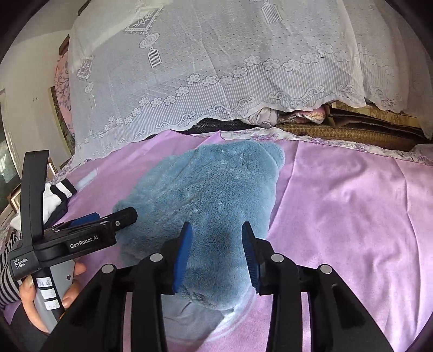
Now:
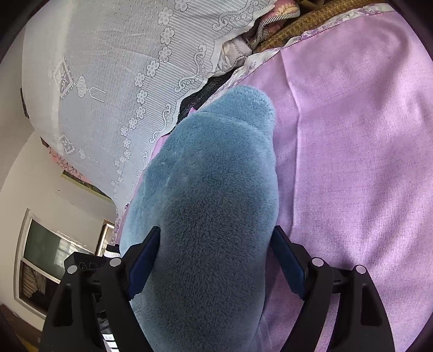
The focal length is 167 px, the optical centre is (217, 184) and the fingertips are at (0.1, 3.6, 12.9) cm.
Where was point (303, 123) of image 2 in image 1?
[292, 180]
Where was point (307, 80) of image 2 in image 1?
[304, 163]
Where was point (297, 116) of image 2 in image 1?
[290, 175]
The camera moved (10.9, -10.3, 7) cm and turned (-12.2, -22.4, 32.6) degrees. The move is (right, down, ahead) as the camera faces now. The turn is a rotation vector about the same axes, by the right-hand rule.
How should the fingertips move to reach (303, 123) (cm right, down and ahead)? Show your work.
In image 1: (292, 180)
Lens distortion: significant, but it mostly cancels in the depth
Corrected for the turn = (292, 180) rotated by (12.2, 22.4, -32.6) degrees = (365, 59)
Shift in y = 59 − 123 = -64 px
Pixels from centre = 59 − 184 = -125 px
Depth = (focal length × move down − pixels from centre × move ahead) ÷ shift = (167 × (-10.3) − (-125) × 7) ÷ (-64) = (-1720.1 − (-875)) ÷ (-64) = -845.1 ÷ (-64) = 13.2 cm
Right of the camera ≈ 7.9 cm
Down from the camera ≈ -5.6 cm
From the fingertips = (right, down, depth) − fingertips = (7.9, -5.6, 13.2) − (0.1, 3.6, 12.9) = (7.8, -9.2, 0.3) cm
Between the fingers? no
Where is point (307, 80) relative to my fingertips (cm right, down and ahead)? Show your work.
In image 1: (304, 163)
Lens distortion: too large to triangulate
Depth by eye ≈ 12.4 cm
Right of the camera ≈ 8.9 cm
Down from the camera ≈ -10.4 cm
From the fingertips = (right, down, depth) − fingertips = (8.9, -10.4, 12.4) − (0.1, 3.6, 12.9) = (8.8, -14.0, -0.5) cm
Between the fingers? no
